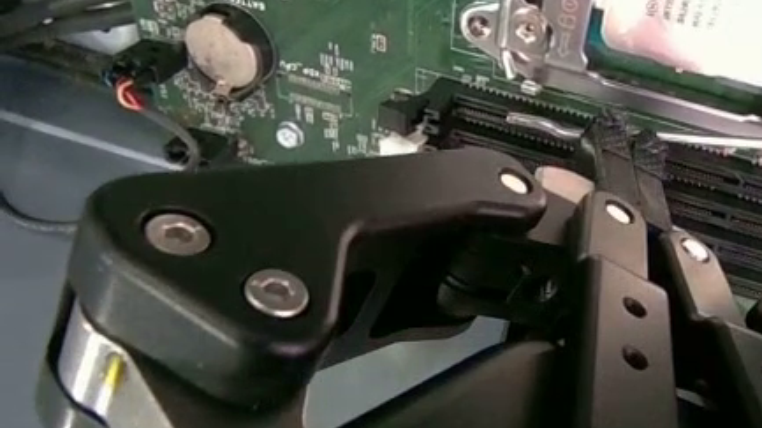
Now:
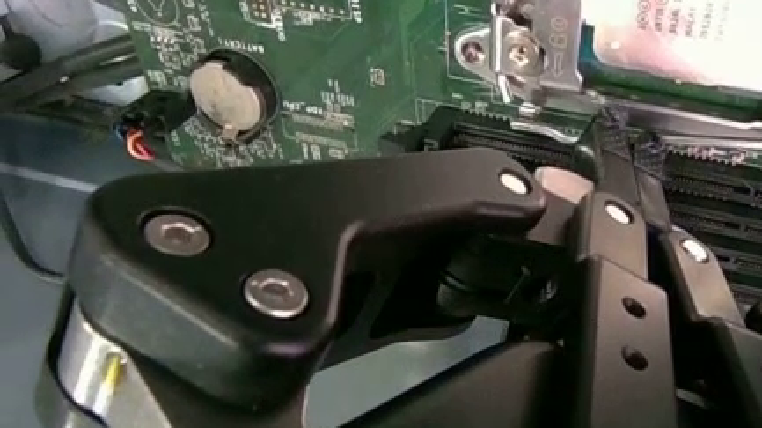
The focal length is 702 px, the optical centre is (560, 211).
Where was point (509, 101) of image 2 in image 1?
[511, 77]
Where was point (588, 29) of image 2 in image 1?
[598, 12]
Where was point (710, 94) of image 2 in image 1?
[709, 84]
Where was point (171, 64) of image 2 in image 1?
[166, 14]
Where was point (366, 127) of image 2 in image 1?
[363, 93]
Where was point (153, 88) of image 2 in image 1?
[145, 38]
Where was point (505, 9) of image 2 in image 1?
out of view
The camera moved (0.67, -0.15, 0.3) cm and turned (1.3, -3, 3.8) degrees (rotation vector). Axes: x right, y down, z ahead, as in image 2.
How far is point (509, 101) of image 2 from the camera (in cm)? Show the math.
Same point in image 1: (511, 77)
Lens distortion: small
Without the rotation = (511, 77) rotated by (-1.3, 3, -3.8) degrees = (540, 96)
Shift in x = 540 − 509 = 31 px
Pixels from centre = 540 − 560 = -20 px
Depth = (focal length × move right − pixels from centre × move ahead) ÷ shift = (702 × 0.67 − (-20) × 0.3) ÷ 31 = (470.34 − (-6)) ÷ 31 = 476.34 ÷ 31 = 15.4 cm
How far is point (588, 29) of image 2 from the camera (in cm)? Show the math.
Same point in image 1: (598, 12)
Lens distortion: small
Without the rotation = (598, 12) rotated by (-1.3, 3, -3.8) degrees = (622, 25)
Shift in x = 622 − 588 = 34 px
Pixels from centre = 622 − 560 = 62 px
Depth = (focal length × move right − pixels from centre × move ahead) ÷ shift = (702 × 0.67 − 62 × 0.3) ÷ 34 = (470.34 − 18.6) ÷ 34 = 451.74 ÷ 34 = 13.3 cm
